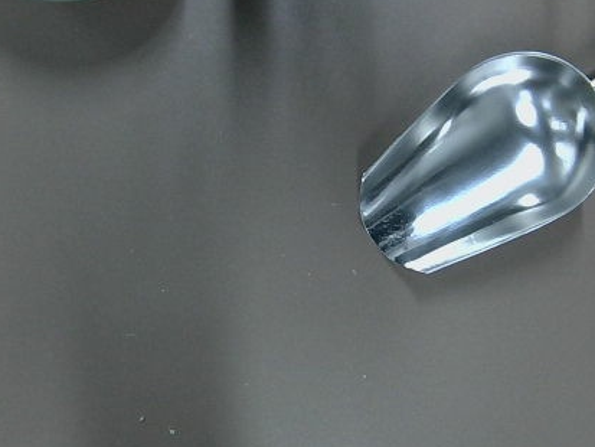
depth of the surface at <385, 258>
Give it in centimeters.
39.8

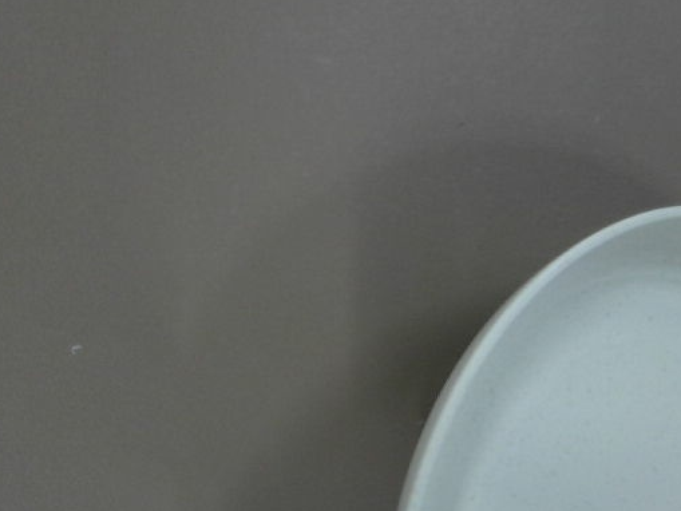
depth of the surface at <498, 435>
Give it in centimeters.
17.2

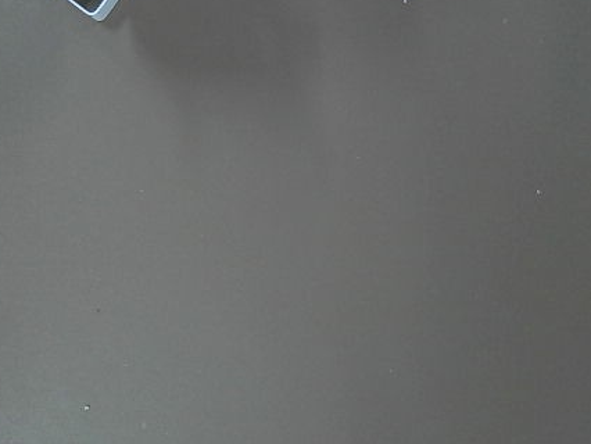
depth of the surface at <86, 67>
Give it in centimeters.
39.7

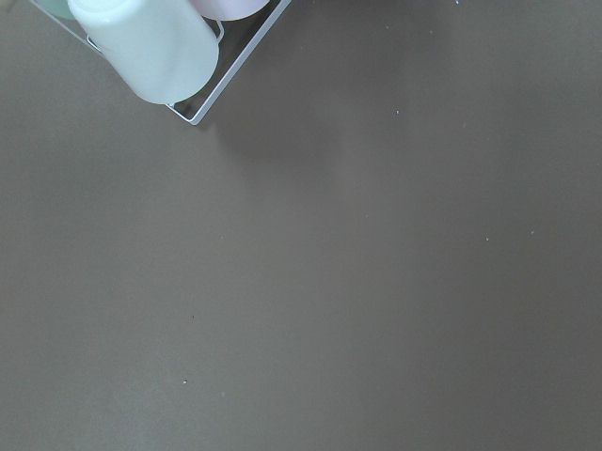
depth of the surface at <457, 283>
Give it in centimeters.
39.2

